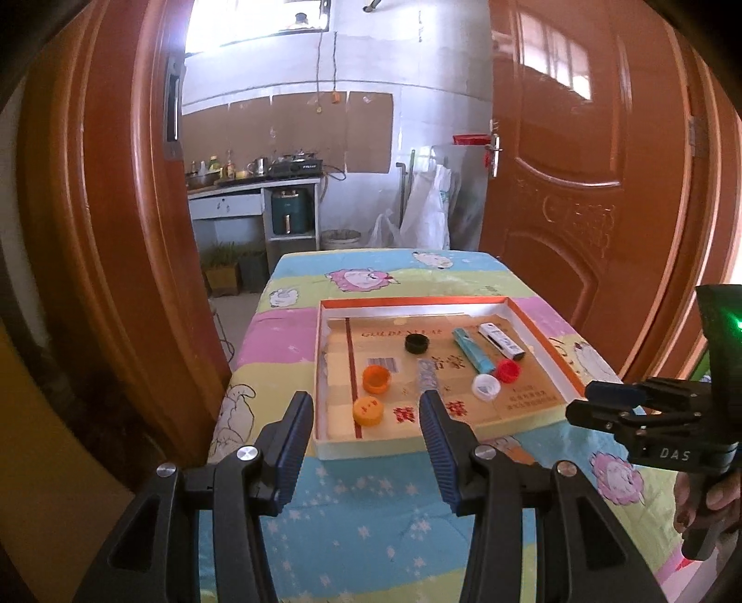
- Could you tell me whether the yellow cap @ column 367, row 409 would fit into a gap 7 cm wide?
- yep
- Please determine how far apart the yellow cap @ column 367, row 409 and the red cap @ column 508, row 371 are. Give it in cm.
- about 18.2 cm
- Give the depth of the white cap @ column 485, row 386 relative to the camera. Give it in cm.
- about 28.9 cm
